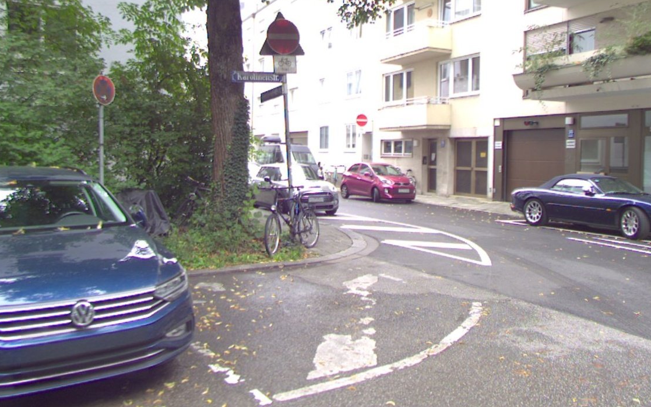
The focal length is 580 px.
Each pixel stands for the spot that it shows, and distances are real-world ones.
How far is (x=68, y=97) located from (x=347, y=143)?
22445 mm

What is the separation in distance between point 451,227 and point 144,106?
23.0 ft

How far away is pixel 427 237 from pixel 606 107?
8704 mm

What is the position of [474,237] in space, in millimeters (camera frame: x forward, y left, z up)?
(11400, -2872, -611)

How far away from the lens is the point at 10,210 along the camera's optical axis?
5.79 m

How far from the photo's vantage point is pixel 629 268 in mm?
8308

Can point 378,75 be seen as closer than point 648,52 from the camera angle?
No

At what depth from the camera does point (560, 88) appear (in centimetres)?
1634

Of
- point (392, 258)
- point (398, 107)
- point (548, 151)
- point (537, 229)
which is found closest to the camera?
point (392, 258)

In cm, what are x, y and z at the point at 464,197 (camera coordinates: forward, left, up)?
(2202, -521, 23)

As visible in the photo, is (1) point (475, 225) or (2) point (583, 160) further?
(2) point (583, 160)

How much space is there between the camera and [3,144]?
8.11 meters

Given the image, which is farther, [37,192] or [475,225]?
[475,225]

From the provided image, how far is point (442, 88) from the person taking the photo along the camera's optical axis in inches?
926

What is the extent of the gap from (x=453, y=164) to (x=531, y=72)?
22.2 feet

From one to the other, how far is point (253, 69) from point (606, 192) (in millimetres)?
8131

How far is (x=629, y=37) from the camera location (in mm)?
15917

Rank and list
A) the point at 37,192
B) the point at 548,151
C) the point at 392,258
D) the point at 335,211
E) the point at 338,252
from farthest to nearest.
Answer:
the point at 548,151
the point at 335,211
the point at 338,252
the point at 392,258
the point at 37,192

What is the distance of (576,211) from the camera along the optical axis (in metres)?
13.2

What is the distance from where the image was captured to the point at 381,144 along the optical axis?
2744 centimetres

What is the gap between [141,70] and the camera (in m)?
11.5

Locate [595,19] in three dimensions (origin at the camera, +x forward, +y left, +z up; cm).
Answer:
(1690, -790, 518)

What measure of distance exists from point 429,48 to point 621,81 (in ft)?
28.7
